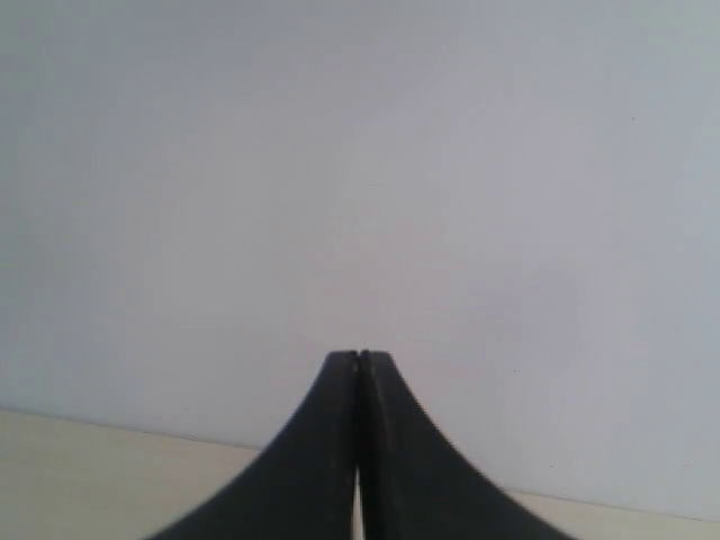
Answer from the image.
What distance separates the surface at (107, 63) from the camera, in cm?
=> 57.9 cm.
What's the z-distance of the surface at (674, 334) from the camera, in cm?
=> 74.3 cm.
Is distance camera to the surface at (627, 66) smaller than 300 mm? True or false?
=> False.
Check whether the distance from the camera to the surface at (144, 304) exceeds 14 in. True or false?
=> True.
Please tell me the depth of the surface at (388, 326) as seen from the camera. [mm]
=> 687 mm.
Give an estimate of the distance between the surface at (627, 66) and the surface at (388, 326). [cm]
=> 41.6 cm.
